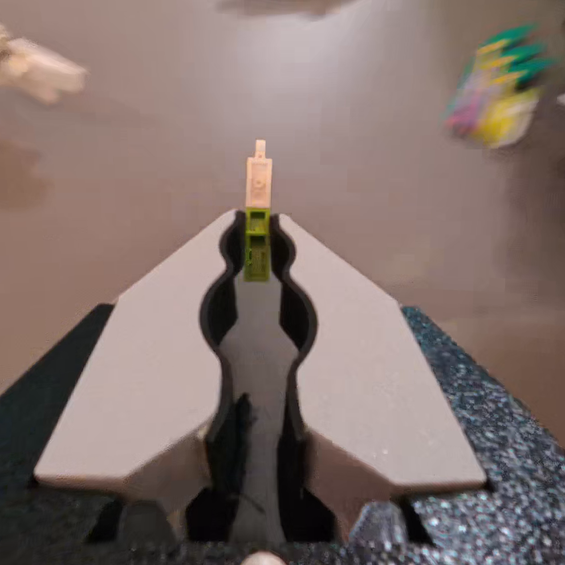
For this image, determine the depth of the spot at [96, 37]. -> 0.191 m
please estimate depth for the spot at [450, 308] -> 0.195 m
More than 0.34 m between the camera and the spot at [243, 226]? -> no
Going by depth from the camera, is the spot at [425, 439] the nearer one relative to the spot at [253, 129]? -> yes
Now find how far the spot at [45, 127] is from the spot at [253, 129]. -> 0.084 m
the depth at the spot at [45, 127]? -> 0.169 m
